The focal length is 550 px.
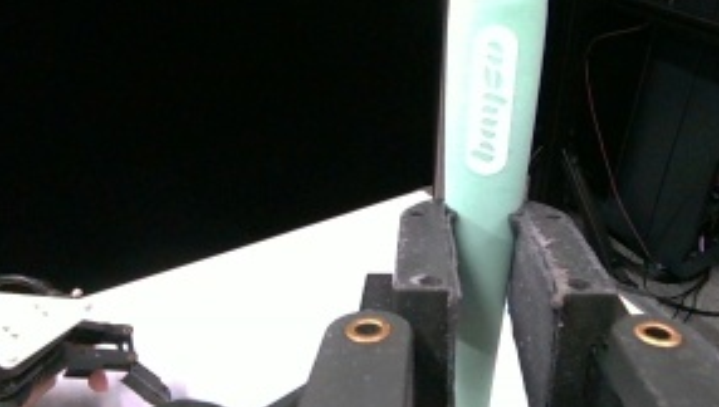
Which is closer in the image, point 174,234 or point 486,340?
point 486,340

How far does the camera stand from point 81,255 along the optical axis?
122.0 cm

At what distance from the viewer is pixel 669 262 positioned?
54.20 inches

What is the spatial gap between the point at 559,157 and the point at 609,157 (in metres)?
0.163

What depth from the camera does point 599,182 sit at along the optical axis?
150.3 cm

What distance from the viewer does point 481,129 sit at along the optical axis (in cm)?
8.6

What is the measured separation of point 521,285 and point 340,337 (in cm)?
3.5

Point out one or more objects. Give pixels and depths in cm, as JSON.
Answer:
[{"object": "handle", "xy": [491, 91], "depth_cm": 8.3}]

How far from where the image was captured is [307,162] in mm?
1354

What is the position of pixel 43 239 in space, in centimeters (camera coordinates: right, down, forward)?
(-62.2, 7.3, 116.9)

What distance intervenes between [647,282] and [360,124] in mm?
901

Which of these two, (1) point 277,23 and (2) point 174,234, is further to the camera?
(2) point 174,234

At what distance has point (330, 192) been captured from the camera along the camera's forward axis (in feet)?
4.684

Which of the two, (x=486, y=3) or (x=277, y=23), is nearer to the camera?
(x=486, y=3)

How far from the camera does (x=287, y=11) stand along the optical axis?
45.24 inches

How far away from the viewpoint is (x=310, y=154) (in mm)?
1345

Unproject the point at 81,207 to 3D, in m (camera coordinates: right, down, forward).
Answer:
(-0.551, 0.008, 1.170)

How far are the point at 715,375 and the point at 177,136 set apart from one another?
121.0cm
